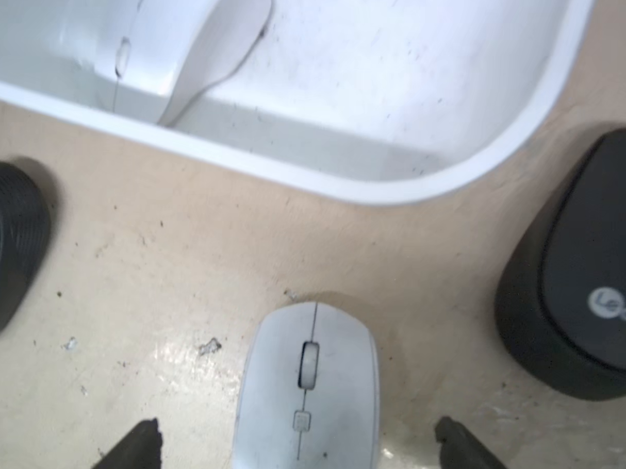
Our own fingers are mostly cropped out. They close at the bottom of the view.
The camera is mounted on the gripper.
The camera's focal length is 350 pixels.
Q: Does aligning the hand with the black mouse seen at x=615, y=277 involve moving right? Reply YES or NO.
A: YES
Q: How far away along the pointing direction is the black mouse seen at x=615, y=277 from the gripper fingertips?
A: 4.0 cm
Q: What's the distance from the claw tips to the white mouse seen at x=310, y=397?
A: 4.3 cm
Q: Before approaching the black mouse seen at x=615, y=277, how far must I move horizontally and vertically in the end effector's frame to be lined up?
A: 10.8 cm right / 2.6 cm up
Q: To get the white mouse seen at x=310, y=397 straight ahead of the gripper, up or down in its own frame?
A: down
